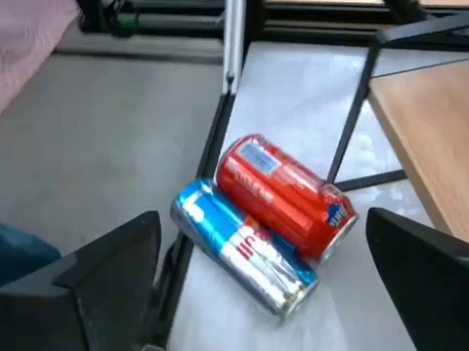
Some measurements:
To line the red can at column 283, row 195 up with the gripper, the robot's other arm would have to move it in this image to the left.
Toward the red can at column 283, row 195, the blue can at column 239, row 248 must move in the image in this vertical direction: up.
